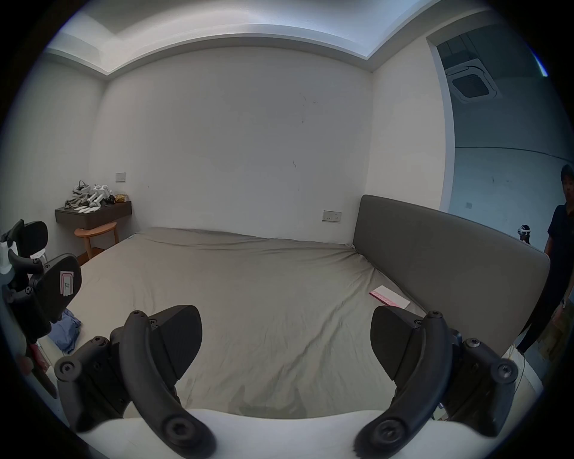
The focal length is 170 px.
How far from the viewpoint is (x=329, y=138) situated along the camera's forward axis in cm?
129.3

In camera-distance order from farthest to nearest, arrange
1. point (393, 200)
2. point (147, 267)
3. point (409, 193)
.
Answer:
point (393, 200), point (409, 193), point (147, 267)

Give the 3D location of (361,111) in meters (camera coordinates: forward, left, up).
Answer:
(1.235, -0.693, 1.111)

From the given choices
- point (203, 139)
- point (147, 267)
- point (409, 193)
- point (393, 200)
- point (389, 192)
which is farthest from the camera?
point (203, 139)

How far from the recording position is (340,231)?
5.033 ft

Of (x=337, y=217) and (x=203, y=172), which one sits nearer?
(x=203, y=172)

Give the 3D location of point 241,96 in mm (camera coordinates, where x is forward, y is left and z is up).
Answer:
(1115, 384, 1123)

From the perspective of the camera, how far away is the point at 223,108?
112.5cm

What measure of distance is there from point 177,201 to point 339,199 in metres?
1.449

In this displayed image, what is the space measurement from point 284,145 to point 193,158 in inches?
30.41

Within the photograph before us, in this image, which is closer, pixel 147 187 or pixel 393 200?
pixel 393 200

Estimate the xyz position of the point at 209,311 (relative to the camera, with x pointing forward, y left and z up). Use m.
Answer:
(0.568, 0.301, -0.318)

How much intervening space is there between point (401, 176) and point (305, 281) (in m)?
0.960

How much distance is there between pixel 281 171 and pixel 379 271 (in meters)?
1.074

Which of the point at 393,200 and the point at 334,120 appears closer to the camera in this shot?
the point at 393,200

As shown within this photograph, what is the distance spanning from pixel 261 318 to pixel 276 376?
25.0 centimetres

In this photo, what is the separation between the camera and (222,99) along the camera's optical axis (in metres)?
1.099

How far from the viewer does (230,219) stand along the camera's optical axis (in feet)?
4.584

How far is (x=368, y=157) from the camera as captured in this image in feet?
4.479

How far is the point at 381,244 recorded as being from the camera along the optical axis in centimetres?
108.9

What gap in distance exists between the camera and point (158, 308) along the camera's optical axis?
1.616 ft

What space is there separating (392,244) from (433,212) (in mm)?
364

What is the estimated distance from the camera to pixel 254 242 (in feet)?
4.355
